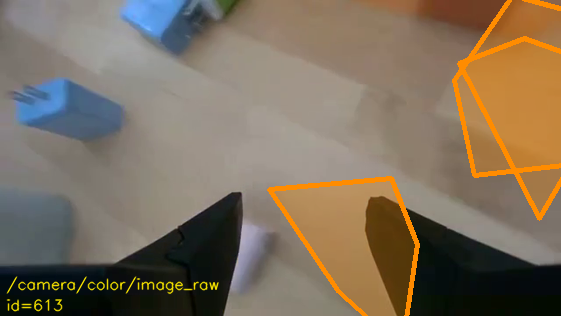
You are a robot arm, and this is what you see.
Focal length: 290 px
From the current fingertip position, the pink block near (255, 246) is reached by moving 1.1 inches to the left, 3.0 inches down and 2.9 inches forward.
